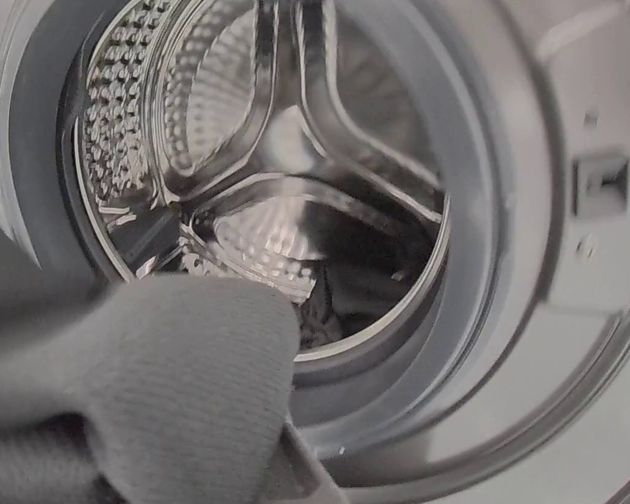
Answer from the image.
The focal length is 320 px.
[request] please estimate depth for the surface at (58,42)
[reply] Approximately 4.8 inches.
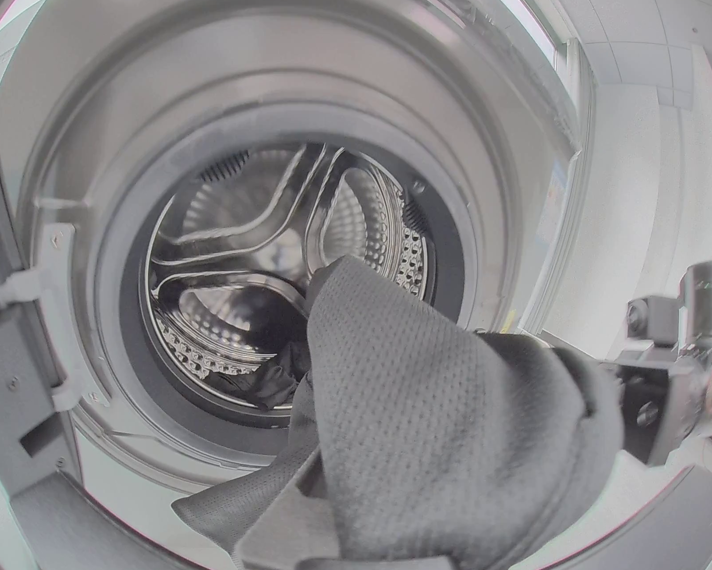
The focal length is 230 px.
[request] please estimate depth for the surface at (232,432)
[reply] Approximately 7.7 inches.
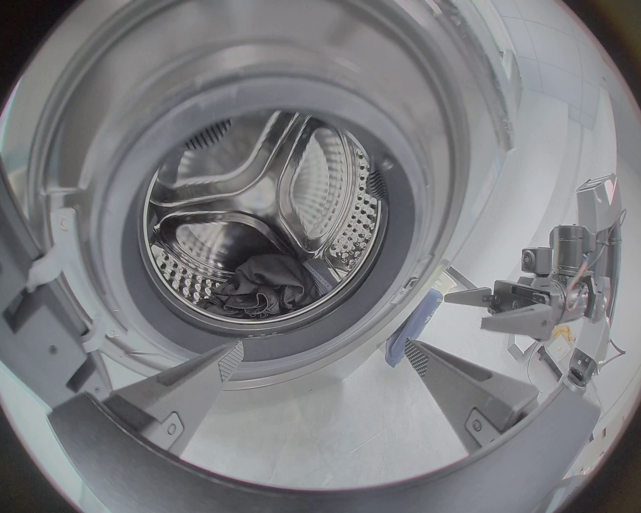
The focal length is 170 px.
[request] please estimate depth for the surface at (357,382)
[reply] Approximately 20.8 inches.
